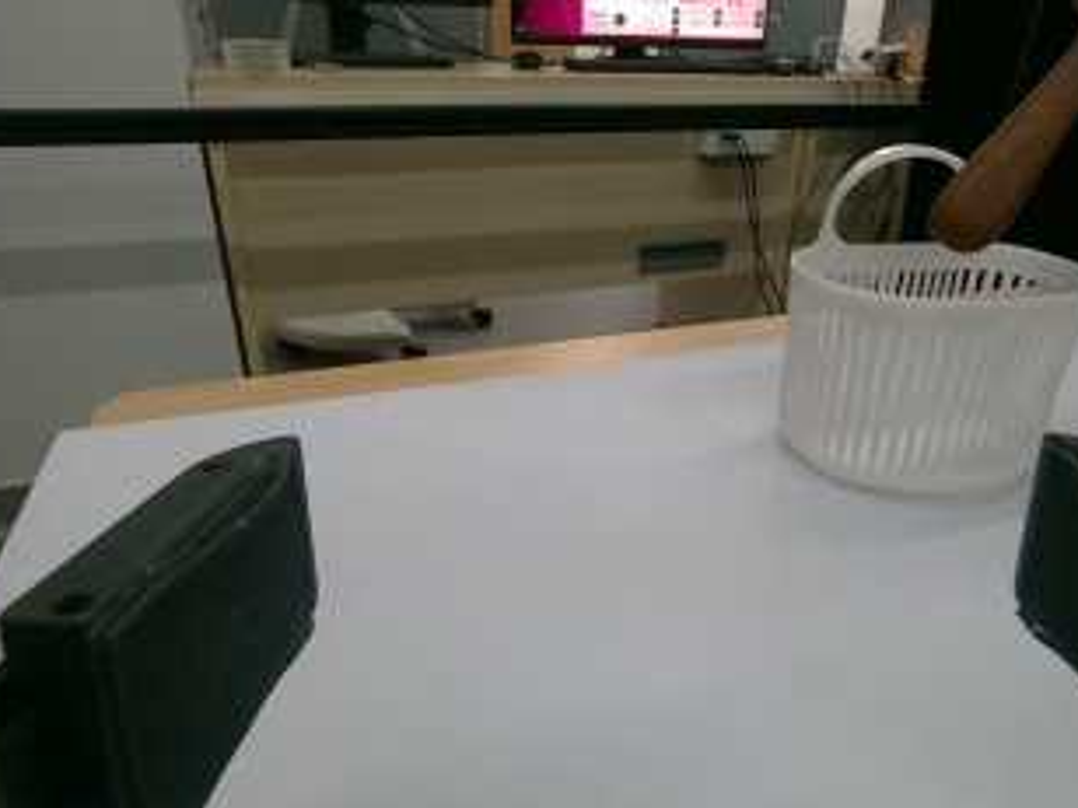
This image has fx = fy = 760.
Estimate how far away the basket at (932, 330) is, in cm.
32.3
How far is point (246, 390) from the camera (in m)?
0.50
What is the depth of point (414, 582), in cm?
28.5
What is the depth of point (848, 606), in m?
0.28
